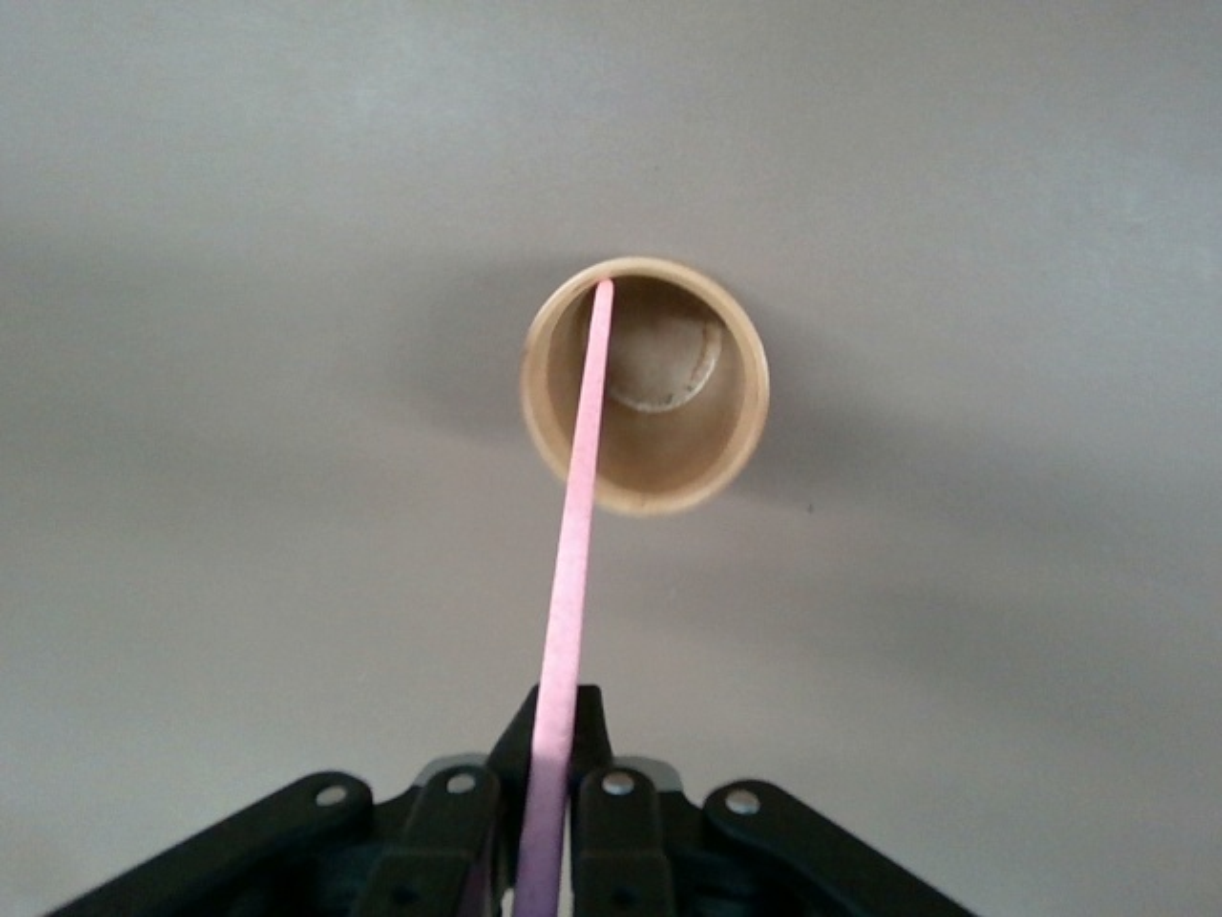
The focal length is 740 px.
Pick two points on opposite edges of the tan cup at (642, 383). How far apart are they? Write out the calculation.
Actual size ≈ 8.2 cm
Edge pixels: (540, 312), (749, 458)
Apparent size = √((749 - 540)² + (458 - 312)²) = 255 px
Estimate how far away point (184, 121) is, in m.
0.344
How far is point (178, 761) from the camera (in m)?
0.452
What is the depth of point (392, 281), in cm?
35.9
